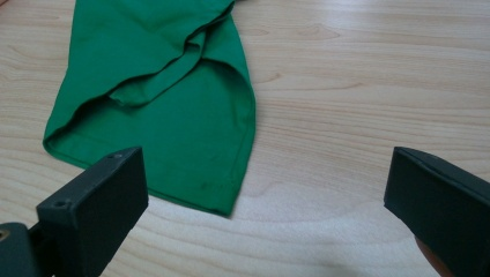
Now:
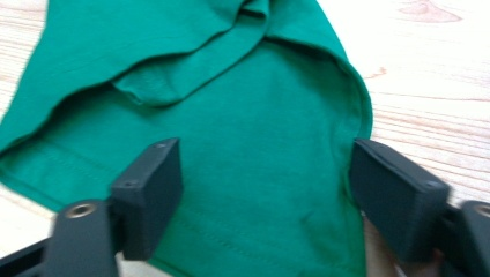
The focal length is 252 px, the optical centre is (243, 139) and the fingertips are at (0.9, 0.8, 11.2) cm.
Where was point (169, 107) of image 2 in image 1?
[142, 106]
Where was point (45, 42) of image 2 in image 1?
[69, 75]
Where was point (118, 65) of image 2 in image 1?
[110, 84]
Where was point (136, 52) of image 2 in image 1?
[121, 76]
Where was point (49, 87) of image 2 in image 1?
[72, 100]
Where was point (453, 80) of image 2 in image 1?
[322, 77]
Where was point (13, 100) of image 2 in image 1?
[53, 108]
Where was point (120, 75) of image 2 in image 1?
[112, 90]
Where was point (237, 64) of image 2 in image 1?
[184, 77]
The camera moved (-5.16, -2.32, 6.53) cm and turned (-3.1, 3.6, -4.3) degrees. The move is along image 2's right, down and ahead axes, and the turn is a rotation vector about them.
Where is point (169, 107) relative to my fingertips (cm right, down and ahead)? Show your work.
Same point in image 1: (142, 106)
Lens distortion: small
With the camera's turn undone = (142, 106) rotated by (3.1, -3.6, 4.3) degrees = (125, 83)
Disparity in x = 125 - 169 = -44 px
Pixels from centre = 125 - 243 = -118 px
Depth = (focal length · move right - pixels from centre · move ahead) / disparity = (252 · (-5.16) - (-118) · 6.53) / (-44) = (-1300.32 - (-770.54)) / (-44) = -529.78 / (-44) = 12.0 cm
Right of the camera = (x - centre x) · depth / focal length = (169 - 243) · 12.0 / 252 = -3.5 cm
Down from the camera = (y - centre y) · depth / focal length = (107 - 139) · 12.0 / 252 = -1.5 cm
Offset = (right, down, depth) - fingertips = (-3.5, -1.5, 12.0) - (0.9, 0.8, 11.2) = (-4.4, -2.3, 0.8) cm
If I closed now, would that point be between the fingertips? no
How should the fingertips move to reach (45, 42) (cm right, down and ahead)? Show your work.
Same point in image 1: (69, 75)
Lens distortion: small
With the camera's turn undone = (69, 75) rotated by (3.1, -3.6, 4.3) degrees = (47, 42)
Disparity in x = 47 - 45 = 2 px, too small to triangulate
Depth by eye ≈ 13.4 cm
Right of the camera ≈ -10.7 cm
Down from the camera ≈ -5.2 cm
Offset = (right, down, depth) - fingertips = (-10.7, -5.2, 13.4) - (0.9, 0.8, 11.2) = (-11.6, -6.0, 2.2) cm
If I closed now, would that point be between the fingertips? no
